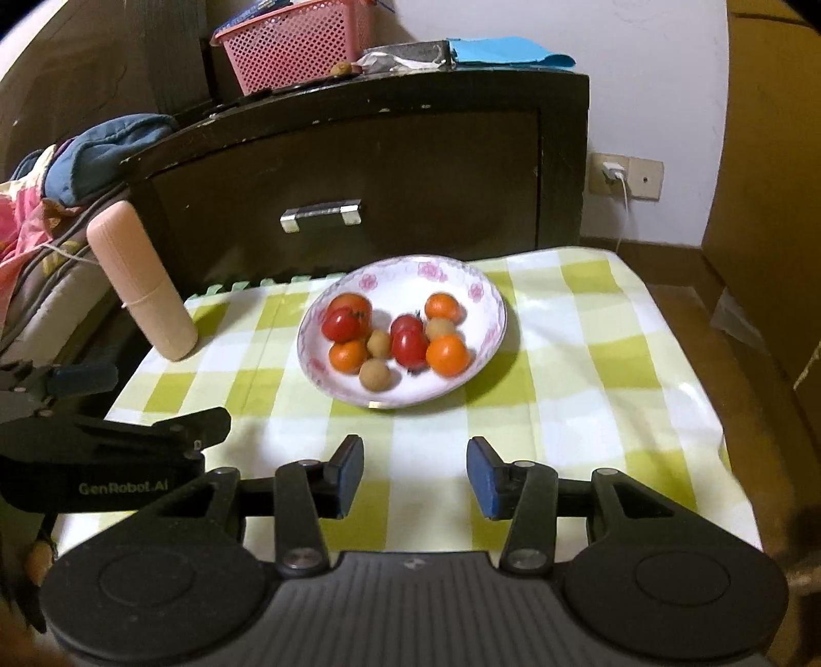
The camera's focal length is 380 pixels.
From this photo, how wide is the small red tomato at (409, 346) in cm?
Roughly 2.8 cm.
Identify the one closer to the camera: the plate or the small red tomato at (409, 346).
The small red tomato is nearer the lens.
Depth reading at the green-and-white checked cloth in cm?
That's 28.1 cm.
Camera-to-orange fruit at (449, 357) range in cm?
28.7 cm or so.
